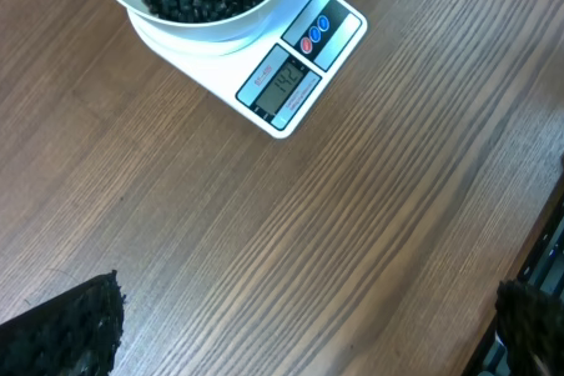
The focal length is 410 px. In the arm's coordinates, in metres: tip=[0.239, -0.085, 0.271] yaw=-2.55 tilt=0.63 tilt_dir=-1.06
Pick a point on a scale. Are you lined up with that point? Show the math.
Scale: pixel (272, 75)
Going straight down, the gripper lands at: (299, 243)
Error right in the picture ≈ -0.028 m
Error up in the picture ≈ 0.156 m
Picture right, in the arm's axes = (cos(yaw), sin(yaw)) = (cos(-2.55), sin(-2.55)) = (-0.830, -0.558)
Picture up, in the arm's axes = (-sin(yaw), cos(yaw)) = (0.558, -0.830)
Move = error right × picture right + error up × picture up = -0.028 × (-0.830, -0.558) + 0.156 × (0.558, -0.830) = (0.110, -0.114) m
Goal = tip + move = (0.239, -0.085) + (0.110, -0.114) = (0.349, -0.199) m
Length of the move = √(0.110² + (-0.114)²) = 0.158 m
Lined up (within 0.02 m)? 0.158 ≥ 0.02, so no
